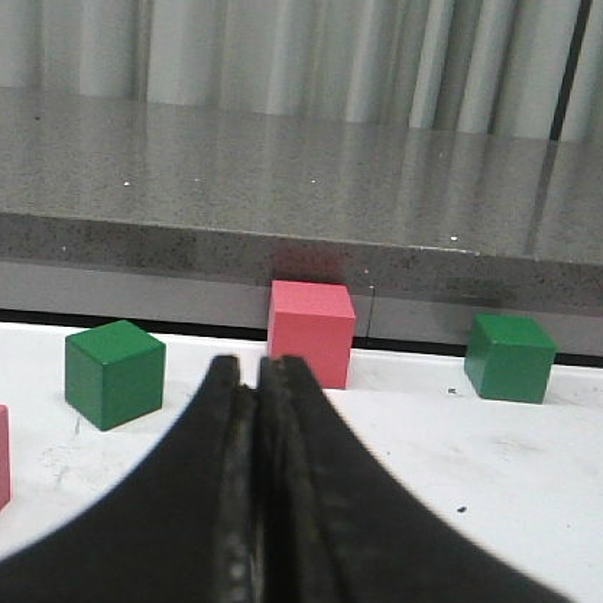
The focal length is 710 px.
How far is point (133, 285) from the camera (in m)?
0.58
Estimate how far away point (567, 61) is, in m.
1.17
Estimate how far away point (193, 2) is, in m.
1.11
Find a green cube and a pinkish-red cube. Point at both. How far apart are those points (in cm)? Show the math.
Green cube: pixel (511, 355), depth ≈ 52.8 cm
Pinkish-red cube: pixel (310, 331), depth ≈ 51.4 cm
Offset across the image ≈ 15.1 cm
Depth offset = 52.8 − 51.4 = 1.4 cm
Distance = √(offset across the image² + depth offset²) = √(15.1² + 1.4²) = 15.2 cm
